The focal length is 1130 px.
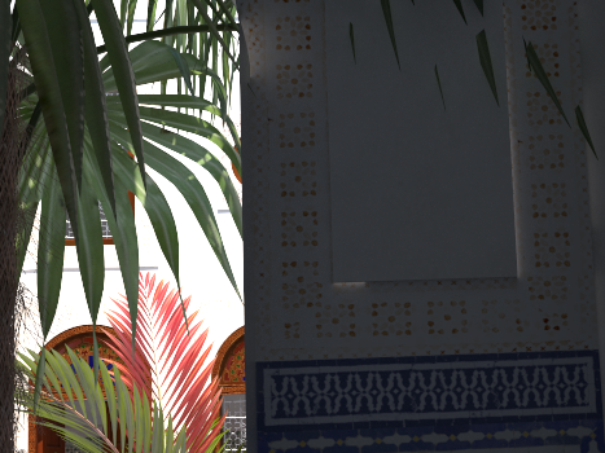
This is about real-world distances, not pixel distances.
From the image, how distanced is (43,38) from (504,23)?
0.65m

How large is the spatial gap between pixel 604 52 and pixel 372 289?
1.61 feet

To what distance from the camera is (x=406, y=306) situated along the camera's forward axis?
61.4 inches

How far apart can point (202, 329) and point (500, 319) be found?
477 cm

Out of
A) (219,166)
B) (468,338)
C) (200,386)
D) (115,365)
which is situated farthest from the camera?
(200,386)

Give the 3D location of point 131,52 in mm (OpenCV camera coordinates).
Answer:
(-381, -391, 2681)

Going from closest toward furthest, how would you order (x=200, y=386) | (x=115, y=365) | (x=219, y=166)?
1. (x=219, y=166)
2. (x=115, y=365)
3. (x=200, y=386)

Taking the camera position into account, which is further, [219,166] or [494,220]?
[219,166]

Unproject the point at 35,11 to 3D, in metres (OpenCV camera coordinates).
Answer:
(-0.31, -0.25, 1.39)

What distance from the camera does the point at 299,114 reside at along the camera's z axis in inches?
64.0

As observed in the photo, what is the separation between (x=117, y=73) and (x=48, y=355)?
333 cm

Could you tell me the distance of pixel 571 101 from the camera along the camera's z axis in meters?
1.61

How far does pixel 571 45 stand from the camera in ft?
5.35

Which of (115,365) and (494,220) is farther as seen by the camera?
(115,365)

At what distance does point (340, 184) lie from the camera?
5.23 feet

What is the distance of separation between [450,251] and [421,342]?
0.13 meters

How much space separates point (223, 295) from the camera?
6267 mm

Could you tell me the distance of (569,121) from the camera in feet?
5.27

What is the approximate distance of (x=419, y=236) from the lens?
1.57 meters

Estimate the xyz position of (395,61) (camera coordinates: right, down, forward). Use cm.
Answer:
(13, -23, 163)

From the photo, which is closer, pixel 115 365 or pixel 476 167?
pixel 476 167

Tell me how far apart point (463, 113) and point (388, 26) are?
0.16m

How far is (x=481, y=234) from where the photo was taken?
1.57 m
